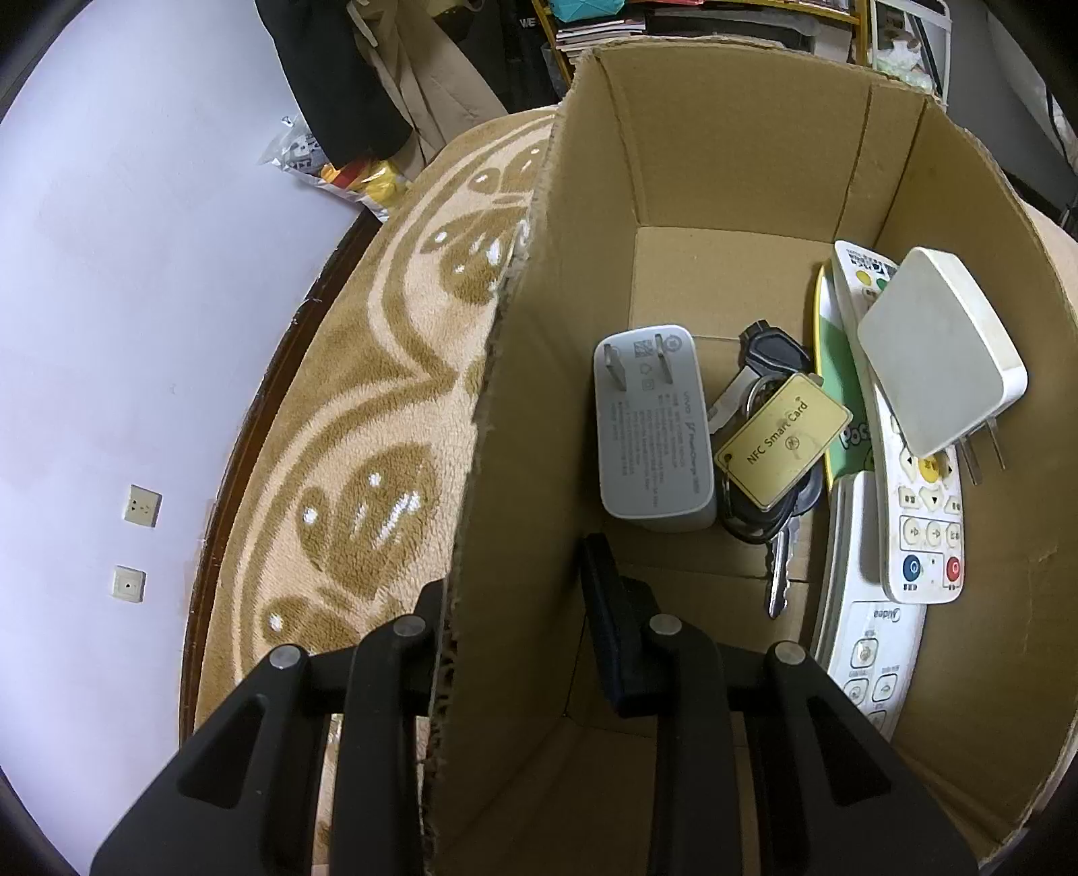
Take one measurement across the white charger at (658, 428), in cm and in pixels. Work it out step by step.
Actual size: about 2.9 cm
Edges: (597, 434), (707, 425)
Apparent size = sqrt((707 - 597)^2 + (434 - 425)^2) = 110 px
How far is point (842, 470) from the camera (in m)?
0.121
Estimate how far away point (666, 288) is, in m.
0.179
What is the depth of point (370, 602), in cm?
19.8
